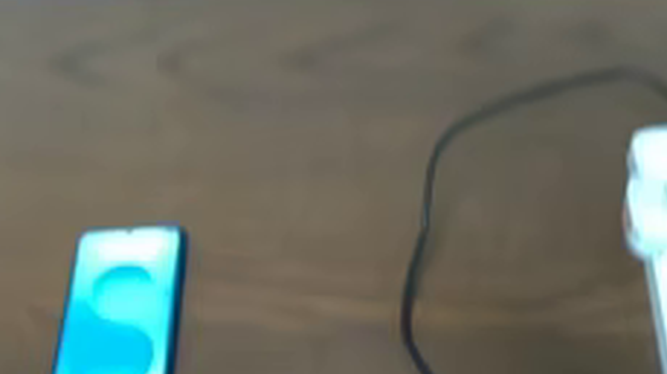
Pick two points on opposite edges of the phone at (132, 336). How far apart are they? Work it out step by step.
Real size ≈ 7.5 cm
Edge pixels: (62, 330), (175, 341)
Size in the image = √((175 − 62)² + (341 − 330)²) = 114 px
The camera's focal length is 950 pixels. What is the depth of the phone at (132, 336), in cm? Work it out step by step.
Distance = focal length × real size ÷ size in the image = 950 × 7.5 ÷ 114 = 62.5 cm
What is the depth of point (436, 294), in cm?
60.9
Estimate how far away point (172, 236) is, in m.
0.64
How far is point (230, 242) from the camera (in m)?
0.64
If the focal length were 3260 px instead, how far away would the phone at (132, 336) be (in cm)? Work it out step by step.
Distance = focal length × real size ÷ size in the image = 3260 × 7.5 ÷ 114 = 214.5 cm
